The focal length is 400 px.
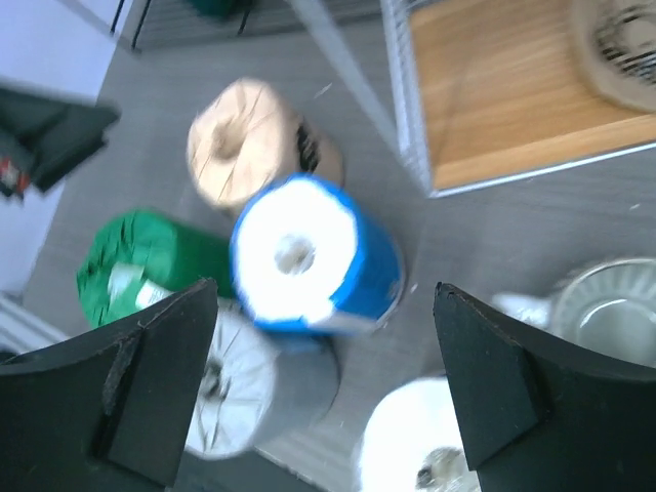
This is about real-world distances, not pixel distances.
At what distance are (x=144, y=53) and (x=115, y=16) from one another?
0.127 m

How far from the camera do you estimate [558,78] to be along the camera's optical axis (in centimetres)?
31.9

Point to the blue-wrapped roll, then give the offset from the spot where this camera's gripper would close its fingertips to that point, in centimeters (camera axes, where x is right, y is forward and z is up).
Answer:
(308, 262), offset (-1.2, 13.0, 0.6)

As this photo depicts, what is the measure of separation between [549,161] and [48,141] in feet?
1.236

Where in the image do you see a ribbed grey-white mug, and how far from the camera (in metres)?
(605, 308), 0.278 metres

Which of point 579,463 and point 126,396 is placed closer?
point 579,463

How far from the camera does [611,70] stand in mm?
299

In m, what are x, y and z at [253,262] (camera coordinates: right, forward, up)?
(-0.055, 0.293, -0.013)

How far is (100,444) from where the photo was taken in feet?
0.253

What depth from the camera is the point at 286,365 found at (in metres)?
0.278

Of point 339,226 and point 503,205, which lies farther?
point 503,205

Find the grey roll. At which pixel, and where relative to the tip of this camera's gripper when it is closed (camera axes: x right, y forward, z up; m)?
(241,384), offset (-0.056, 0.119, -0.075)

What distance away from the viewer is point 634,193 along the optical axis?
0.951 feet

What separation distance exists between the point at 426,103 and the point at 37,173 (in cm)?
31.8

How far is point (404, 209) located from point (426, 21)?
0.620 feet

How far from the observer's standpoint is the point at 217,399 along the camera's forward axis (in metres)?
0.276

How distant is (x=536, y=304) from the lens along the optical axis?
242mm

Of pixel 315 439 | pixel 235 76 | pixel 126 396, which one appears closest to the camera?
pixel 126 396

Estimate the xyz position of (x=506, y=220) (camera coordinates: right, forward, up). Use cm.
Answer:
(14.4, 32.5, 2.0)

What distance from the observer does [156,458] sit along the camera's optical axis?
101 millimetres
